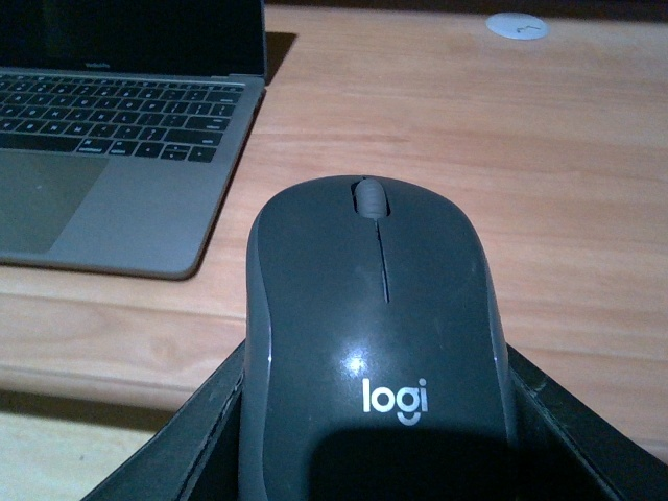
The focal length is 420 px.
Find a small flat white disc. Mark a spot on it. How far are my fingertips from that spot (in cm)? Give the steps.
Where the fingertips would meet: at (366, 348), depth ≈ 10.0 cm
Small flat white disc: at (517, 25), depth ≈ 44.3 cm
Ahead = object depth - fingertip depth = 44.3 - 10.0 = 34.3 cm
Right of the fingertips ≈ 18.9 cm
Down from the fingertips ≈ -27.0 cm
Straight-line distance = sqrt(ahead^2 + right^2 + down^2) = sqrt(34.3^2 + 18.9^2 + (-27.0)^2) = 47.6 cm
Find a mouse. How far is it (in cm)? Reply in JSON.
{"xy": [376, 314], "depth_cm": 7.9}
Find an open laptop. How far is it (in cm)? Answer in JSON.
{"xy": [116, 157], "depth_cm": 28.0}
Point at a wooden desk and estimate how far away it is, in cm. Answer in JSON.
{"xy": [522, 177], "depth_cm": 28.4}
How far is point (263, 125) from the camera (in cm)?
32.1
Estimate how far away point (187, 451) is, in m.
0.063
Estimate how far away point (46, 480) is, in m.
0.239
